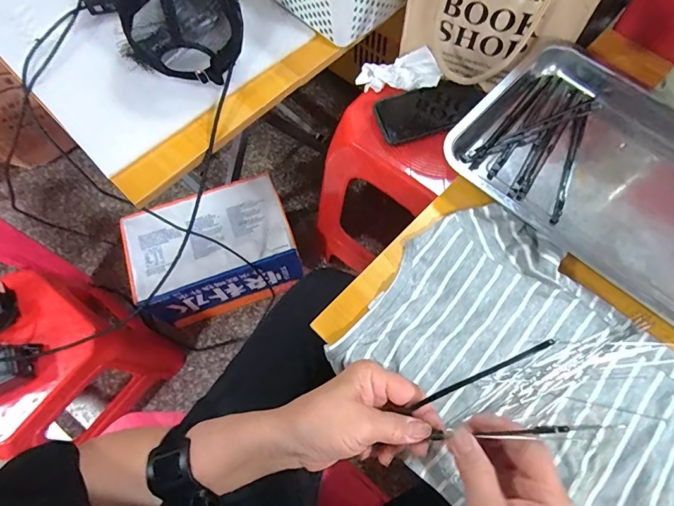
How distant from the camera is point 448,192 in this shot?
0.481 metres

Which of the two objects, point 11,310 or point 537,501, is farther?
point 11,310

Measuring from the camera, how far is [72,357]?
68.0 cm

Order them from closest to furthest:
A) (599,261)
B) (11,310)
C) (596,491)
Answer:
(596,491), (599,261), (11,310)

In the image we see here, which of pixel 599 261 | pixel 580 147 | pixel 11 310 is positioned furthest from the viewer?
pixel 11 310

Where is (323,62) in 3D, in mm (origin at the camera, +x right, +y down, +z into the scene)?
(-20, -290, 624)

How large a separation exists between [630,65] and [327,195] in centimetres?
49.5

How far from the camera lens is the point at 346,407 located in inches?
11.70

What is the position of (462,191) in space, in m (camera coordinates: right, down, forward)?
(0.147, -0.072, 0.478)

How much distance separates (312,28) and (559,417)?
2.005 feet

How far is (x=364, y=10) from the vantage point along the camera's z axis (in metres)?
0.588

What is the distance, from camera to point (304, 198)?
3.591ft

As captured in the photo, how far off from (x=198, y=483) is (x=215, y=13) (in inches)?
22.25

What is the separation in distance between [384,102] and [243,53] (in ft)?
0.721

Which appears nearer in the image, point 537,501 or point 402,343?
point 537,501

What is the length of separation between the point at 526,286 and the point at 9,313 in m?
0.785

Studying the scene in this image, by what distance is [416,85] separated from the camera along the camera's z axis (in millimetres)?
638

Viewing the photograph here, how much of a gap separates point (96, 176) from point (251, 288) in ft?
2.019

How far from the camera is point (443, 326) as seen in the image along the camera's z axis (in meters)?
0.414

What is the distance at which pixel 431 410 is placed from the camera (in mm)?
321

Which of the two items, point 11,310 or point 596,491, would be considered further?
point 11,310

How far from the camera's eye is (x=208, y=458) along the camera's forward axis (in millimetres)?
311

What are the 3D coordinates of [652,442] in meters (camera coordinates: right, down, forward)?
(0.288, 0.173, 0.373)
